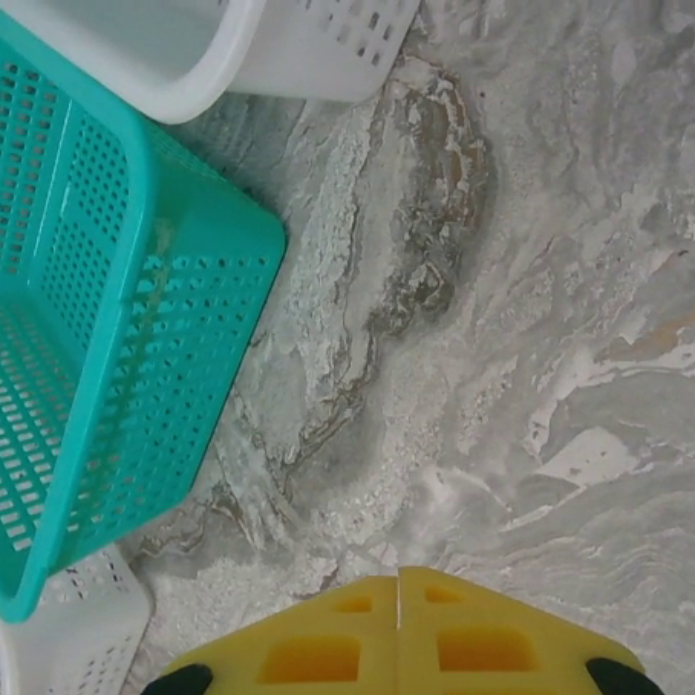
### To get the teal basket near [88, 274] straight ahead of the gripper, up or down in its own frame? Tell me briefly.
Move down.

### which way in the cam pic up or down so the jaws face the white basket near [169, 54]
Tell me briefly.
Up, in its own frame.

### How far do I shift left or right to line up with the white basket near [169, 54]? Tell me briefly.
Something like 8.5 cm left.

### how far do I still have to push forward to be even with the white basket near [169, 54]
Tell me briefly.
Estimated 18.5 cm.

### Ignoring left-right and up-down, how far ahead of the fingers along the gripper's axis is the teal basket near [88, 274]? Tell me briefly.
36.8 cm.

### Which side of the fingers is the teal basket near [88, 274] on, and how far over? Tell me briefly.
For the teal basket near [88, 274]: 22.9 cm left.

